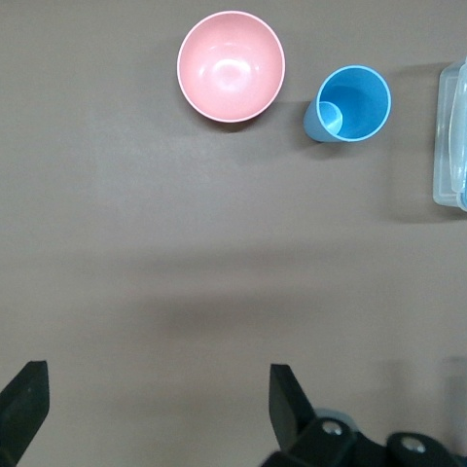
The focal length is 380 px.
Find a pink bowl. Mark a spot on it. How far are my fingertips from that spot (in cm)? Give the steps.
Where the fingertips would meet: pixel (162, 372), depth ≈ 16.4 cm
Pink bowl: pixel (231, 55), depth ≈ 51.0 cm
Ahead = object depth - fingertip depth = 51.0 - 16.4 = 34.6 cm
Right of the fingertips ≈ 7.0 cm
Down from the fingertips ≈ -30.4 cm
Distance = √(ahead² + right² + down²) = √(34.6² + 7.0² + (-30.4)²) = 46.6 cm
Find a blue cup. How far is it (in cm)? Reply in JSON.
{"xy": [350, 107], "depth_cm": 49.9}
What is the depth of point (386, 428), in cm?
57.6
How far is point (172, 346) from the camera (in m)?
0.570
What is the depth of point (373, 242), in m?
0.547
